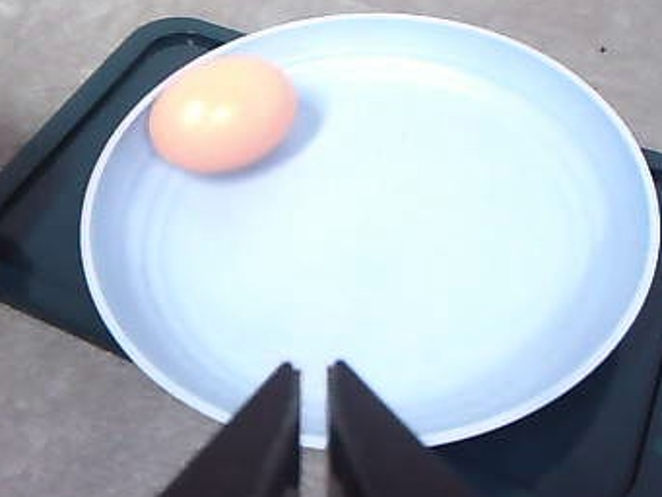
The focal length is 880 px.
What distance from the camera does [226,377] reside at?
286mm

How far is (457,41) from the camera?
35.8 centimetres

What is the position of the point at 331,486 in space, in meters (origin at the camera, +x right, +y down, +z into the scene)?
(0.000, 0.027, 0.104)

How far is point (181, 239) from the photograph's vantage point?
0.32 m

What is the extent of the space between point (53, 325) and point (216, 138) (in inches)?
3.44

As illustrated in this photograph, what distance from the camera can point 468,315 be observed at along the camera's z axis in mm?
304

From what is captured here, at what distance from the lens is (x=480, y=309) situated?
0.30 m

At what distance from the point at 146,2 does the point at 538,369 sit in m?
0.27

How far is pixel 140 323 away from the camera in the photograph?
0.29m

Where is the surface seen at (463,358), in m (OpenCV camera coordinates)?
(0.043, 0.036, 0.294)

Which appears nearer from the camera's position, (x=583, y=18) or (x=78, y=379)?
(x=78, y=379)

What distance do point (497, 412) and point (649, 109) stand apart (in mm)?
179

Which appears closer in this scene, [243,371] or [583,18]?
[243,371]

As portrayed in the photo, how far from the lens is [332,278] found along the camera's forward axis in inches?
12.40

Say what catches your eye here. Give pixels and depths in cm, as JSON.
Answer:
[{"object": "egg", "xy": [222, 113], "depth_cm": 31.3}]

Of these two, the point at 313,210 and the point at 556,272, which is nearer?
the point at 556,272

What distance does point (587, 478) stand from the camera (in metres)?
0.27

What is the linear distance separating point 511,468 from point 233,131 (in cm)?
14.6
